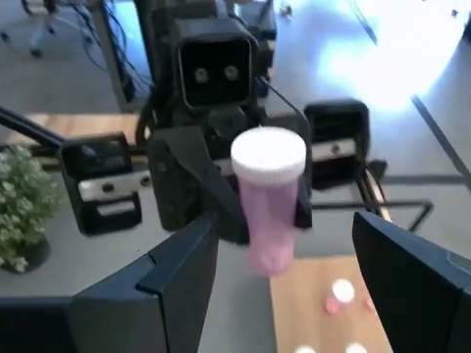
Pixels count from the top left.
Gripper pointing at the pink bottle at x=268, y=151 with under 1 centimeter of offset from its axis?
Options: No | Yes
No

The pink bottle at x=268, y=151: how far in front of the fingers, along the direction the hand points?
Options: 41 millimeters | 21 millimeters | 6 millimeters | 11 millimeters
21 millimeters

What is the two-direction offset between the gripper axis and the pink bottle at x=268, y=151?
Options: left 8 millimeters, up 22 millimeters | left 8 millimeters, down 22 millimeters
left 8 millimeters, up 22 millimeters

